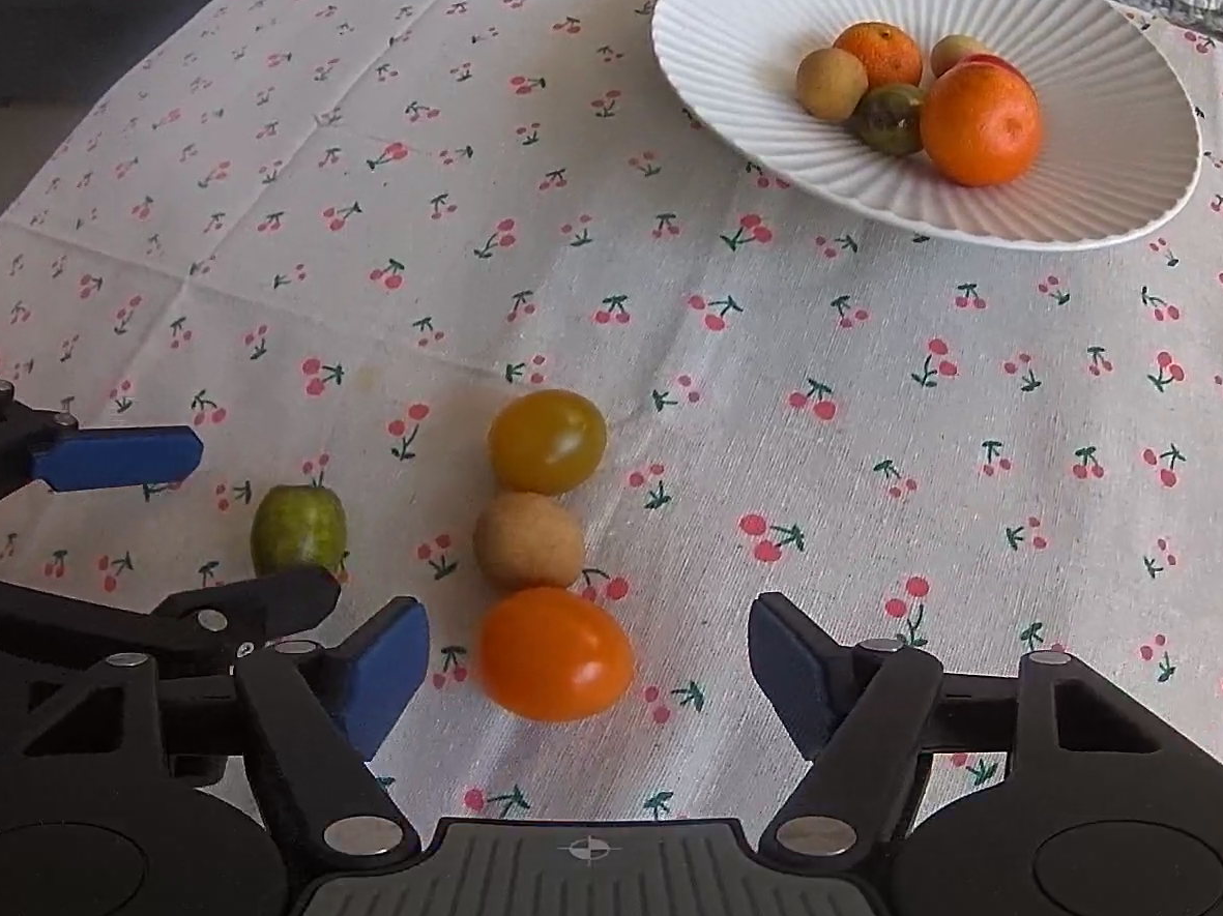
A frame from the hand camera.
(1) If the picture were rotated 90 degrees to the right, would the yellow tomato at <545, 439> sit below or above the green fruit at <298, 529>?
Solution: Below
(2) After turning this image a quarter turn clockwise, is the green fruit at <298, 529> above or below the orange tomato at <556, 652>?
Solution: Above
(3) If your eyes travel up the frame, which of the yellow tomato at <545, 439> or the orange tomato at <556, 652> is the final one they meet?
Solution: The yellow tomato
